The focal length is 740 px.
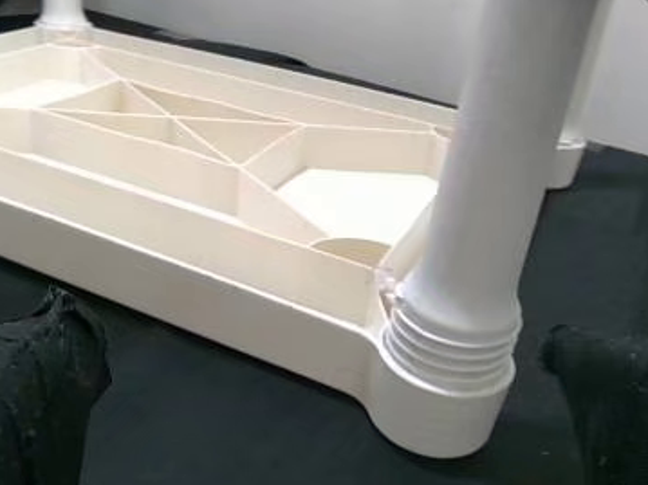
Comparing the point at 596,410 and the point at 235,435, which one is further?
the point at 235,435

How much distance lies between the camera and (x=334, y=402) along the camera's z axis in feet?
0.920

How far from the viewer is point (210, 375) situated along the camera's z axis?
0.934 feet

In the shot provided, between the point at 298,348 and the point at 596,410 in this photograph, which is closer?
the point at 596,410

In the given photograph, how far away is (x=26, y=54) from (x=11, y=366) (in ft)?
1.836

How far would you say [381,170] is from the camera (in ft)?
1.588

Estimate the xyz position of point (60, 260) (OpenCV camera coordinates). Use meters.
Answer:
(-0.117, 0.008, 0.318)

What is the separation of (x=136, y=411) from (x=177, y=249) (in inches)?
2.89

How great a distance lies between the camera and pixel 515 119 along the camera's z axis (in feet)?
0.679

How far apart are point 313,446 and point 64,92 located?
0.416 m

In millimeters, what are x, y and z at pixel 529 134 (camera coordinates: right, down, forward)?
(57, -30, 209)

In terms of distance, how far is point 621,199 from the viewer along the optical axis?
512mm

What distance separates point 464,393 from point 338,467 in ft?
0.164

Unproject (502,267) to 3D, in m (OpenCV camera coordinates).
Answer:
(0.055, 0.008, 0.230)

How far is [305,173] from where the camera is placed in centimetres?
46.5

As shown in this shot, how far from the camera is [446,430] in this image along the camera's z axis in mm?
252

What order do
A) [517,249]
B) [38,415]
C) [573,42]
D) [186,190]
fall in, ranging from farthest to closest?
[186,190], [517,249], [573,42], [38,415]

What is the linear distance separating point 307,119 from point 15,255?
0.241 metres

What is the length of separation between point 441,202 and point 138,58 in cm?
42.0

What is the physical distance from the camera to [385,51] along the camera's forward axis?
748mm

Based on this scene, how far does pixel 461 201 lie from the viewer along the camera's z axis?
22.4cm

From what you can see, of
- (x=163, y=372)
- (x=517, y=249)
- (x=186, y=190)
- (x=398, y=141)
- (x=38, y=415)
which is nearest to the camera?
(x=38, y=415)

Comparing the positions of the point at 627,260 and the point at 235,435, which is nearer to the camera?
the point at 235,435
